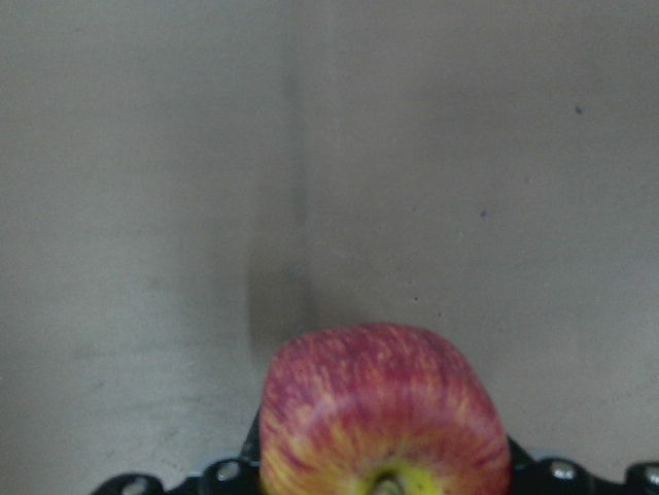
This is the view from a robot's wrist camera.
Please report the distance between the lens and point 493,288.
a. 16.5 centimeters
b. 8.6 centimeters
a. 16.5 centimeters
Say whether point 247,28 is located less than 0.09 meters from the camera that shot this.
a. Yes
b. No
b. No
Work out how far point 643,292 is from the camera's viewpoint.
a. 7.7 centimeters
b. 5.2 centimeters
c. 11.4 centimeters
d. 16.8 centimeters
d. 16.8 centimeters
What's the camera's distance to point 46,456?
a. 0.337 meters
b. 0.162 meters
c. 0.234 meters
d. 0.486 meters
b. 0.162 meters
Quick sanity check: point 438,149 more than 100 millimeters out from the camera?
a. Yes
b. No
a. Yes
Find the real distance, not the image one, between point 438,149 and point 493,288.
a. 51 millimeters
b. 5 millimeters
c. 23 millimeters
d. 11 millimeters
a. 51 millimeters
